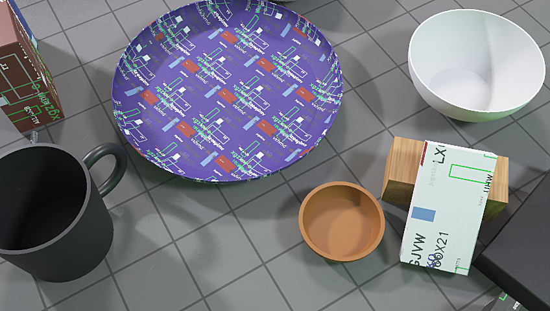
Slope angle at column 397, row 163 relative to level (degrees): 0
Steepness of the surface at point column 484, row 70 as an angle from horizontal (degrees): 44
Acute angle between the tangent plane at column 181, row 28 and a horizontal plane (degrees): 34
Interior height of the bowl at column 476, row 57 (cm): 5.3
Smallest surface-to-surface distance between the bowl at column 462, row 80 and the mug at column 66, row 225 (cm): 27.0
